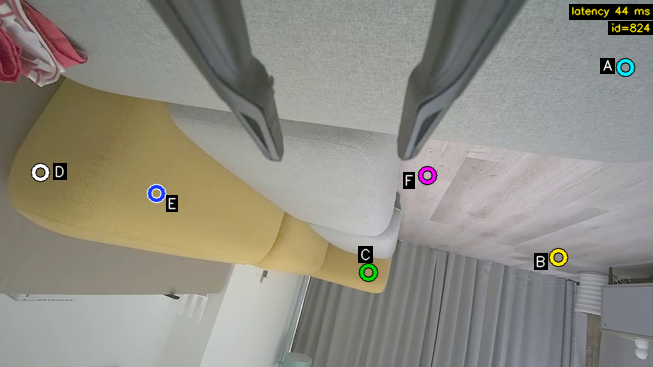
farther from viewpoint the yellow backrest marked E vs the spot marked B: the spot marked B
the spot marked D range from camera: 69cm
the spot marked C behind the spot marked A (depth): 252cm
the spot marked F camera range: 144cm
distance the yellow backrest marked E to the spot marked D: 25cm
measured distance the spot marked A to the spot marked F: 126cm
